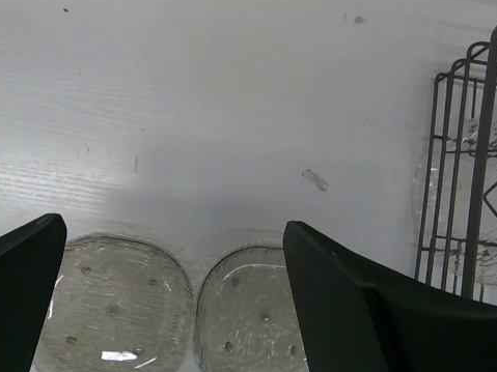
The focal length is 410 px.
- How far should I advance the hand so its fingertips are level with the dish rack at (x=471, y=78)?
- 261 millimeters
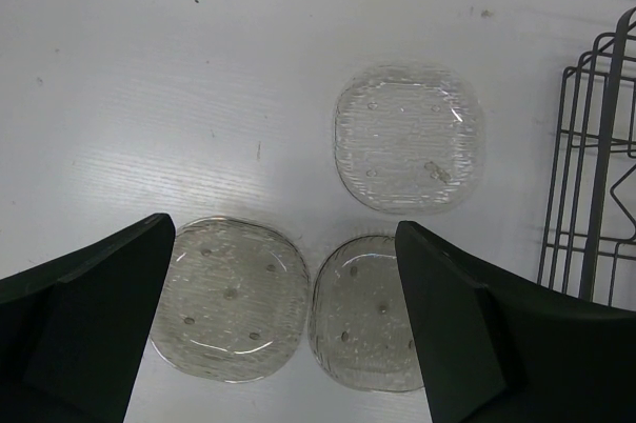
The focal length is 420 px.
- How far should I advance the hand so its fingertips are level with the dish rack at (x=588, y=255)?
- 66 millimeters
